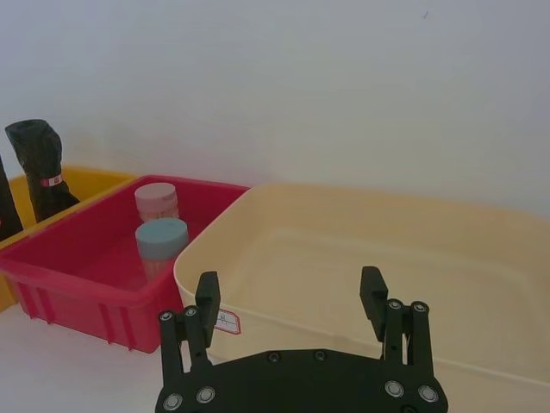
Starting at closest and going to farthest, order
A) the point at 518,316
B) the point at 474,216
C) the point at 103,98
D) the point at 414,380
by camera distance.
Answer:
1. the point at 414,380
2. the point at 518,316
3. the point at 474,216
4. the point at 103,98

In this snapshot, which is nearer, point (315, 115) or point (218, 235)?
point (218, 235)

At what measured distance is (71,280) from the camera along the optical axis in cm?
28.4

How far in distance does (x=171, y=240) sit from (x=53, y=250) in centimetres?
15.3

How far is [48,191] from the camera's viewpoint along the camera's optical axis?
428mm

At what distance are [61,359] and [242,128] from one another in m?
0.32

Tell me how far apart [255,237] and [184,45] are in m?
0.26

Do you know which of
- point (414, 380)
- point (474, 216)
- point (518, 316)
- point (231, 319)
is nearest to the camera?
point (414, 380)

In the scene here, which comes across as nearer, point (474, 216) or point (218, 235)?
point (218, 235)

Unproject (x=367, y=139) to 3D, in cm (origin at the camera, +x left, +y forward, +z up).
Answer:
(-11.2, 41.0, 8.1)

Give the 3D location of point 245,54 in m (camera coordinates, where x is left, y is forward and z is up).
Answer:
(0.036, 0.412, 0.185)

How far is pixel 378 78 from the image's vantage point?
37.6 centimetres

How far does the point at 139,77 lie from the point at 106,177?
0.16m

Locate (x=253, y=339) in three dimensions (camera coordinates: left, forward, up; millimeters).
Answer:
(15, 231, -91)

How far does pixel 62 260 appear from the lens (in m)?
0.38

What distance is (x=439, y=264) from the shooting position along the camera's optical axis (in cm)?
40.3

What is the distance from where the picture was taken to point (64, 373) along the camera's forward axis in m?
0.28

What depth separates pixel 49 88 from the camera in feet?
1.66

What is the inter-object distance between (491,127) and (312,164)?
0.674ft

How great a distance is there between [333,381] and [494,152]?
36.2 centimetres

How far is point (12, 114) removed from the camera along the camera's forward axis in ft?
1.78

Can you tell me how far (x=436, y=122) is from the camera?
375mm

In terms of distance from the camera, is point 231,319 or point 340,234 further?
point 340,234
